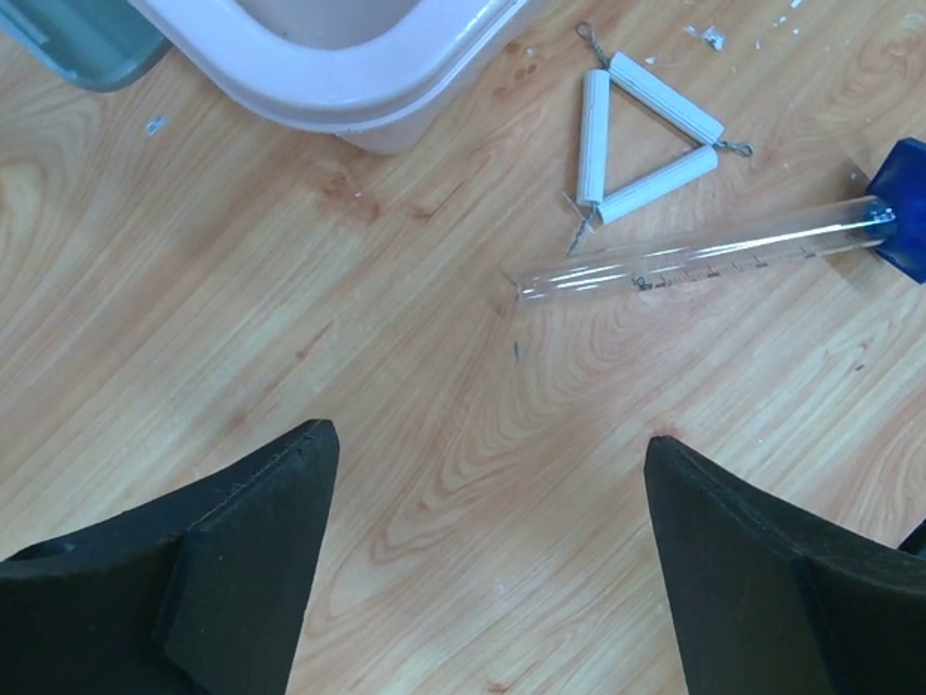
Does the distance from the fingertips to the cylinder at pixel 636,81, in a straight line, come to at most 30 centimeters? Yes.
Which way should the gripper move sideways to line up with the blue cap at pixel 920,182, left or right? Right.
